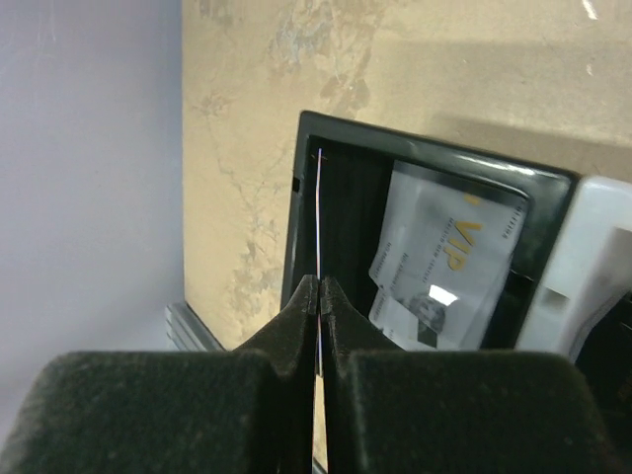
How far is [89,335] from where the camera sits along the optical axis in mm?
561

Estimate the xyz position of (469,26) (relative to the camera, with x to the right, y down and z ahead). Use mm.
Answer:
(73, -107, 190)

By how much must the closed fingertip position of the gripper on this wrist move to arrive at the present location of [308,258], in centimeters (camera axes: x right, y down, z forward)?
(-0.6, -0.7, 5.8)

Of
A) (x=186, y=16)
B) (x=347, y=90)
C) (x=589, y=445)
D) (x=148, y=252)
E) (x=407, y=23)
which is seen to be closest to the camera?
(x=589, y=445)

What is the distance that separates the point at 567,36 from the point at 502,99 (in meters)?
0.034

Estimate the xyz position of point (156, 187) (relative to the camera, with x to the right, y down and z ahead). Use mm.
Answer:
(-229, -76, 532)

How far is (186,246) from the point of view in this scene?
1.798 ft

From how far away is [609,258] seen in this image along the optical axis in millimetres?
99

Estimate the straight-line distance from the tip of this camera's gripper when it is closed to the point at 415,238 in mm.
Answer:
78

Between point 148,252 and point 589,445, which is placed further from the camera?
point 148,252

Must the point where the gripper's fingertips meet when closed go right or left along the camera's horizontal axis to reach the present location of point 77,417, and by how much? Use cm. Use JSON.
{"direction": "left", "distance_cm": 1.9}

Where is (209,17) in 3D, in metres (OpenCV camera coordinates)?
(-0.114, -0.227, 0.387)

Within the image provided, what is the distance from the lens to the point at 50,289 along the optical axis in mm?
503

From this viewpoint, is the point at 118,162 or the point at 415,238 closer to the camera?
the point at 415,238

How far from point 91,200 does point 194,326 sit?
228mm

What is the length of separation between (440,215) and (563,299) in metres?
0.093

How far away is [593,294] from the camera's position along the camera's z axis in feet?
0.348

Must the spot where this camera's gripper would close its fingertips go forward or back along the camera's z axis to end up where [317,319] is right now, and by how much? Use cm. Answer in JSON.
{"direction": "back", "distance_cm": 4.9}

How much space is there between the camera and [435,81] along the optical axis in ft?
0.685

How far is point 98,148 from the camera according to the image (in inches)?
18.49

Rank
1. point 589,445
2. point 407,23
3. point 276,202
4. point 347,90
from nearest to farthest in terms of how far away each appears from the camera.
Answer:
point 589,445, point 407,23, point 347,90, point 276,202

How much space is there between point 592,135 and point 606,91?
0.056 ft

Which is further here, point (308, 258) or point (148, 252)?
point (148, 252)

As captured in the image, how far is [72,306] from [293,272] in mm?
467

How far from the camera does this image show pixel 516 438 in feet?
0.098

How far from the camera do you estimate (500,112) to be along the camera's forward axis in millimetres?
185

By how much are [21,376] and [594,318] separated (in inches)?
26.01
